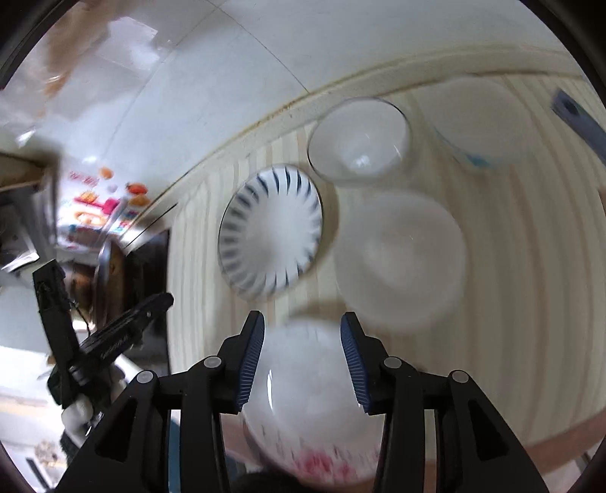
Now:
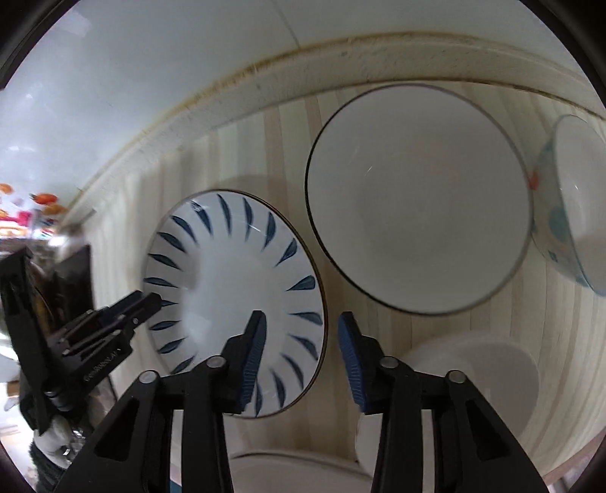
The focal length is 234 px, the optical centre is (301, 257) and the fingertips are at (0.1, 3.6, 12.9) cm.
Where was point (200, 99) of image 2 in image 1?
[259, 124]
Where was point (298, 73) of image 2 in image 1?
[310, 107]
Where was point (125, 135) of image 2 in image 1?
[212, 146]
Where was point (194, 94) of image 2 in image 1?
[255, 121]
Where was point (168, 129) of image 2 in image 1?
[240, 143]
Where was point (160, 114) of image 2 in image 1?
[236, 134]
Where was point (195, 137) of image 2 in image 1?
[258, 147]
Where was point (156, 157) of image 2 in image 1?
[232, 161]
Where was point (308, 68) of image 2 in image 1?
[314, 103]
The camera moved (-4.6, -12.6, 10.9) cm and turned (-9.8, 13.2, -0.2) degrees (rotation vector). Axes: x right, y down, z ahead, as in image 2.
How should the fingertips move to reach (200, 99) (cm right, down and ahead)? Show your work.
In image 1: (259, 124)
Lens distortion: noticeable, but triangulation still works here
With the camera's turn undone = (259, 124) rotated by (9.8, -13.2, 0.2) degrees = (190, 50)
Parallax in y = 50 - 99 = -49 px
Pixels from centre = 50 - 257 = -207 px
Depth = (focal length * move down - pixels from centre * move ahead) / parallax = (234 * (-12.6) - (-207) * 10.9) / (-49) = (-2948.4 - (-2256.3)) / (-49) = -692.1 / (-49) = 14.1 cm
Right of the camera: about -8.0 cm
Down from the camera: about -12.5 cm
From the fingertips = (right, down, depth) - fingertips = (-8.0, -12.5, 14.1) - (0.1, 3.6, 12.9) = (-8.1, -16.1, 1.2) cm
Between the fingers? no
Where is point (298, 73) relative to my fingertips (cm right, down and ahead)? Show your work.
In image 1: (310, 107)
Lens distortion: too large to triangulate
Depth: about 13.3 cm
Right of the camera: about -0.2 cm
Down from the camera: about -13.5 cm
From the fingertips = (right, down, depth) - fingertips = (-0.2, -13.5, 13.3) - (0.1, 3.6, 12.9) = (-0.3, -17.1, 0.4) cm
Between the fingers? no
